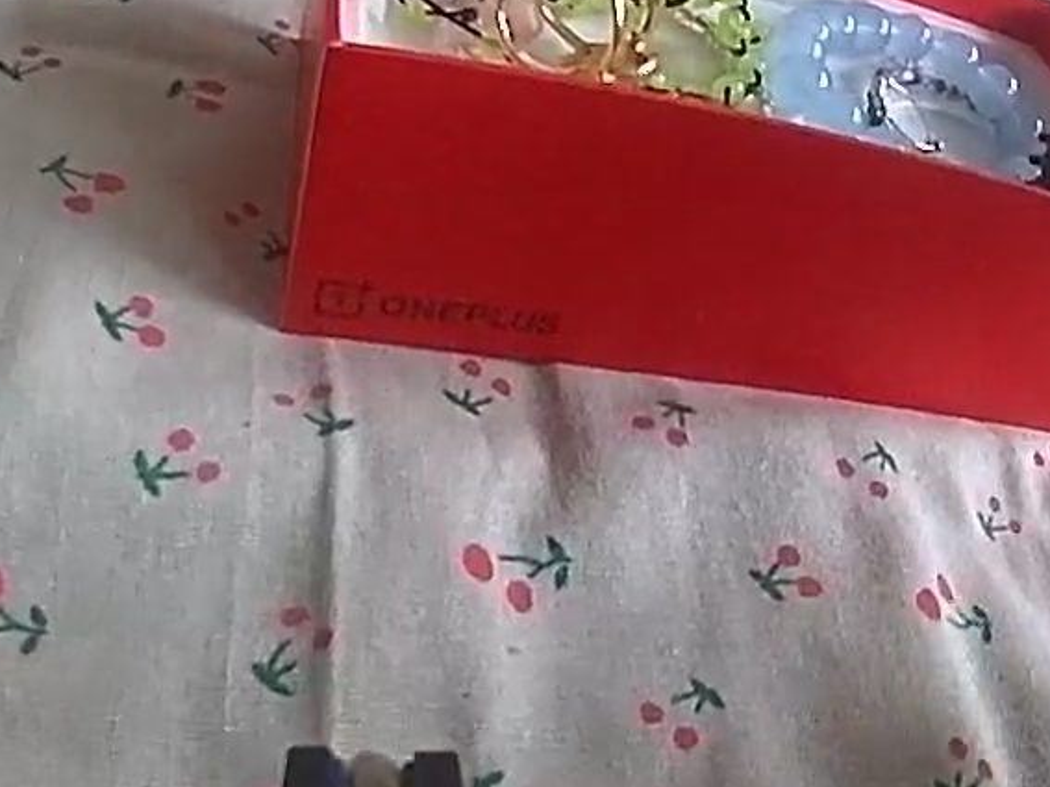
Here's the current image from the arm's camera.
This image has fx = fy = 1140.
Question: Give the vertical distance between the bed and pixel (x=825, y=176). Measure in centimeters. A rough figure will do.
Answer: around 4 cm

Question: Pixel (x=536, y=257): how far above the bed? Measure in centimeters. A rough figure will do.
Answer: around 2 cm

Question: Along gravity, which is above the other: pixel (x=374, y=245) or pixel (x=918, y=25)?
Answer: pixel (x=918, y=25)

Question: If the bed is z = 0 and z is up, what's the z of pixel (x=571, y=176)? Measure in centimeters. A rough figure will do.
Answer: around 3 cm

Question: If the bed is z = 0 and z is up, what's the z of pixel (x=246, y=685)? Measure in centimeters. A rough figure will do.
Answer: around 0 cm

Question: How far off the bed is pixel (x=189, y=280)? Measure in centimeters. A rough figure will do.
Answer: around 0 cm

